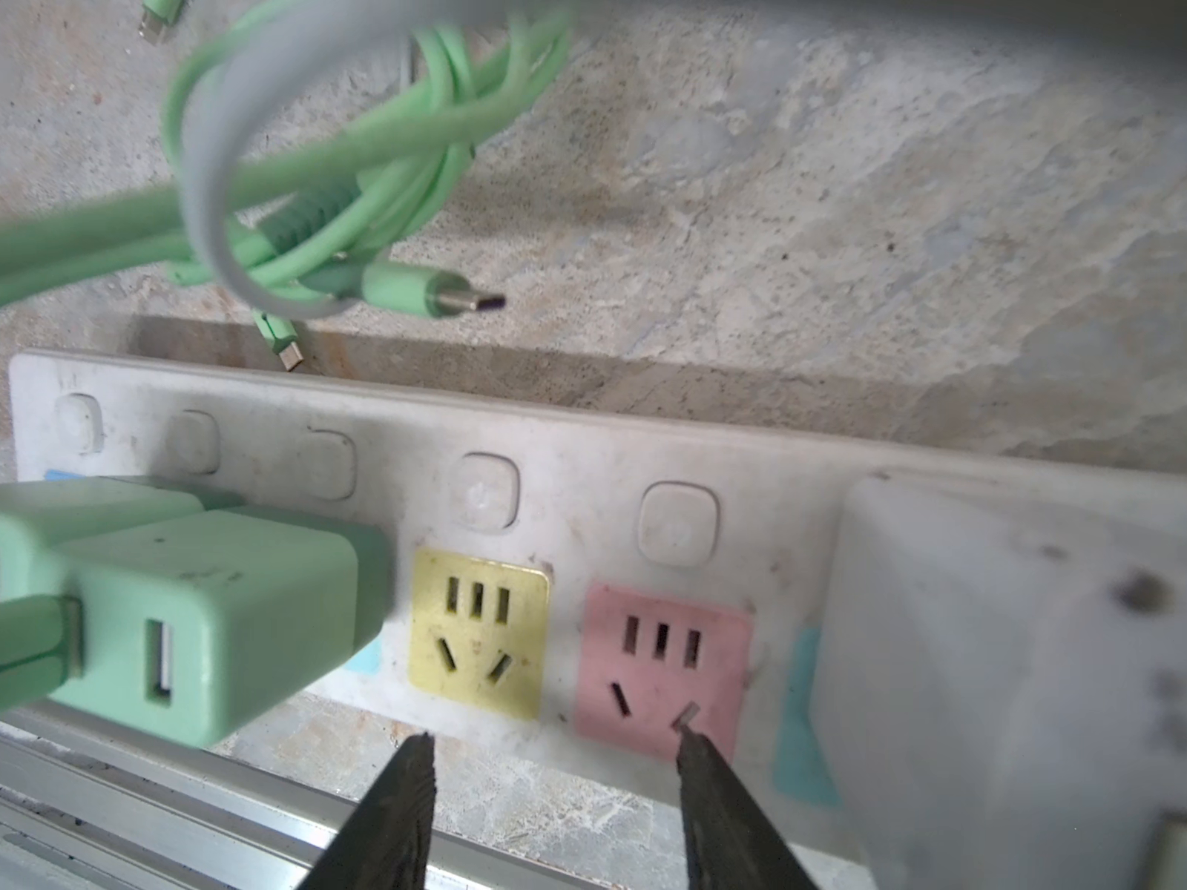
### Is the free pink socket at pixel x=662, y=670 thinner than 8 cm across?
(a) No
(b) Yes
b

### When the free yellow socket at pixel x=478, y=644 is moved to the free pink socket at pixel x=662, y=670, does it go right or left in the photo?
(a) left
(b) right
b

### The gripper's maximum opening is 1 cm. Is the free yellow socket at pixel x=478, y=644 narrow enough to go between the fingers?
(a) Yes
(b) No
b

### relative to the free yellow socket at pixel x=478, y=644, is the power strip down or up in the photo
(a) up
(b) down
a

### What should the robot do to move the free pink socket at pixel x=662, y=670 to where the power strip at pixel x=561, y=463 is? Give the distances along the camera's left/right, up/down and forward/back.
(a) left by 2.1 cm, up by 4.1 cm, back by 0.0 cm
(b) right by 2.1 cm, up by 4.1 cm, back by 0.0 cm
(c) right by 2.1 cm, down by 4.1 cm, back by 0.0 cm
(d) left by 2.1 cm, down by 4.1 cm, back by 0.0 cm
a

